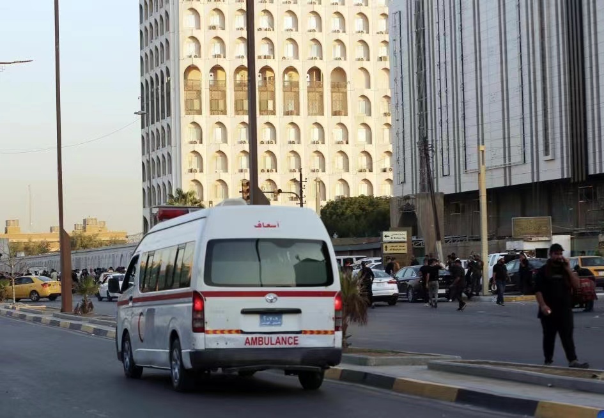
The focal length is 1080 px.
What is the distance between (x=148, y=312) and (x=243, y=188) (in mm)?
17238

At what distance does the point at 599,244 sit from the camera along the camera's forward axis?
2734 inches

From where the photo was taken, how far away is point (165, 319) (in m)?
13.5

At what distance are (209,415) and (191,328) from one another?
1.70 meters

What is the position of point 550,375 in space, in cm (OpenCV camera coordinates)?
(269, 180, 1166)

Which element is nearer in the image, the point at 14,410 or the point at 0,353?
the point at 14,410

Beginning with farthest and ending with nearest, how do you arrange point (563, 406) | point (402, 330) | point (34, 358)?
point (402, 330), point (34, 358), point (563, 406)

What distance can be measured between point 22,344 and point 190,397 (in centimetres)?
1159

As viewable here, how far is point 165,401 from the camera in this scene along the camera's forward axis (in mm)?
12109

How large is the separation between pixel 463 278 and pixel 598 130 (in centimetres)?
4154

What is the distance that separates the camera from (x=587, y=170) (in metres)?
74.6

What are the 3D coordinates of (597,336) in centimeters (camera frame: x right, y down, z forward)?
(592, 255, 2153)

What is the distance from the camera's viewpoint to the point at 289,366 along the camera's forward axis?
40.8 ft

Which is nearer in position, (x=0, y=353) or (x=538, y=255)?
(x=0, y=353)

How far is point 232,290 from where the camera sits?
40.2 ft

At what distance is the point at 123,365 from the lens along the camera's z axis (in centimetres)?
1636

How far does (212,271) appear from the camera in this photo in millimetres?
12305

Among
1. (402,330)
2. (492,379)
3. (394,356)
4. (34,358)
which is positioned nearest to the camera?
(492,379)

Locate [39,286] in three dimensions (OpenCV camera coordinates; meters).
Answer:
(-14.68, 4.34, 60.12)

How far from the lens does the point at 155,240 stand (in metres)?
14.9

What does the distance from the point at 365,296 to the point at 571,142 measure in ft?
200

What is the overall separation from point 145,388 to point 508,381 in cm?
457

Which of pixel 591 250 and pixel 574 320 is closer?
pixel 574 320
